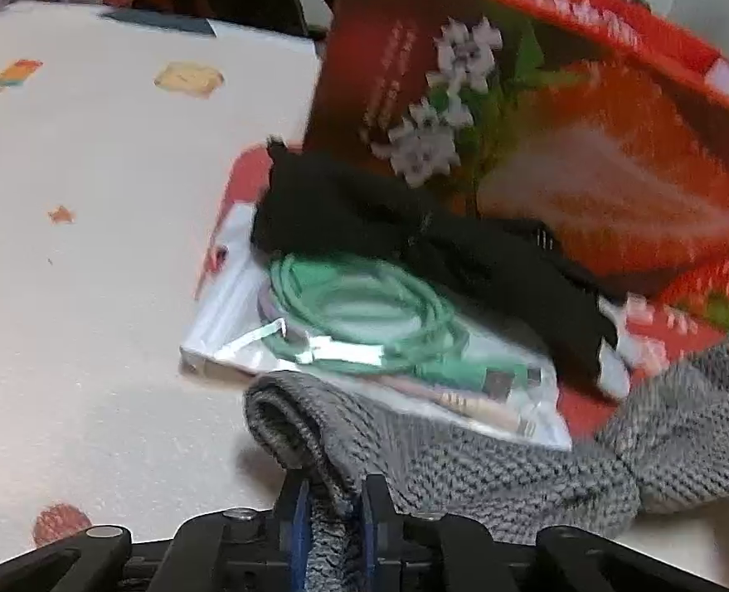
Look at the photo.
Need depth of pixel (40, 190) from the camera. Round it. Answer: The camera is 26 centimetres from pixel (40, 190).
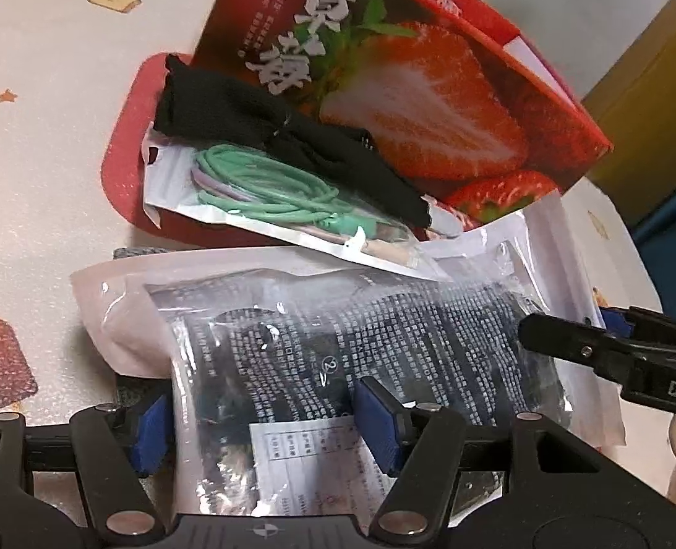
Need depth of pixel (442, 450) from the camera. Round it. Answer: The camera is 9 centimetres from pixel (442, 450).
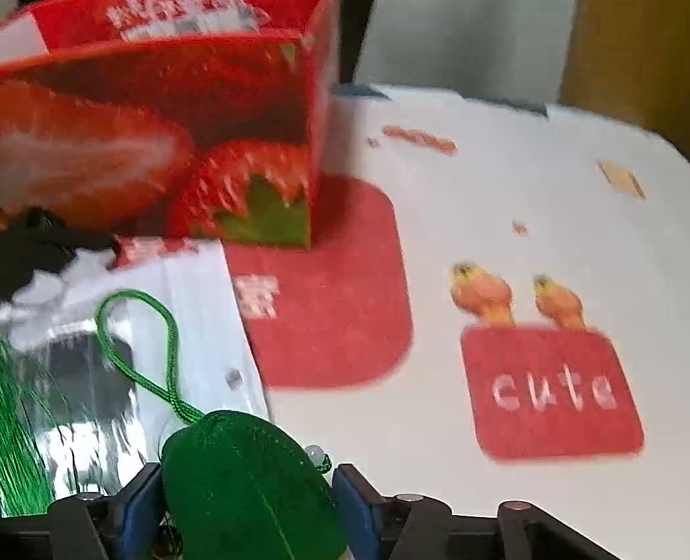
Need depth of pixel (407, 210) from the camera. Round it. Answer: The camera is 33 centimetres from pixel (407, 210).
